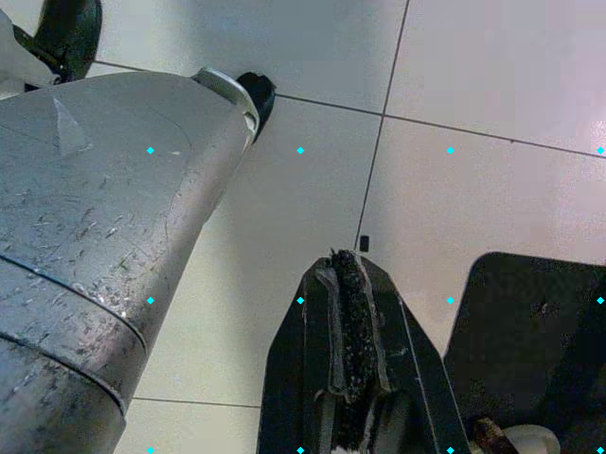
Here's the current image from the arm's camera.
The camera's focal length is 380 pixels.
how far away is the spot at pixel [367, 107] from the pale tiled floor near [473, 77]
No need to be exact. 18 centimeters
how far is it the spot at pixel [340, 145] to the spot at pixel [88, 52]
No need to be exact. 39 centimeters
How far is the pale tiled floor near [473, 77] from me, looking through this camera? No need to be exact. 62 centimeters
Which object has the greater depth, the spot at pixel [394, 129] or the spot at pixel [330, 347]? the spot at pixel [394, 129]
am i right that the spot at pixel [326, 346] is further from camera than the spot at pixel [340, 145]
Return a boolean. false
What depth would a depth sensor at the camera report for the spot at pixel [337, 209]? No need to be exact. 66 centimeters
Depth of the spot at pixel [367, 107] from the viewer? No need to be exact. 62 centimeters
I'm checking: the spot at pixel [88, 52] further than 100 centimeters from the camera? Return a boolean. false
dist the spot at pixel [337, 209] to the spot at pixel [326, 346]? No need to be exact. 59 centimeters
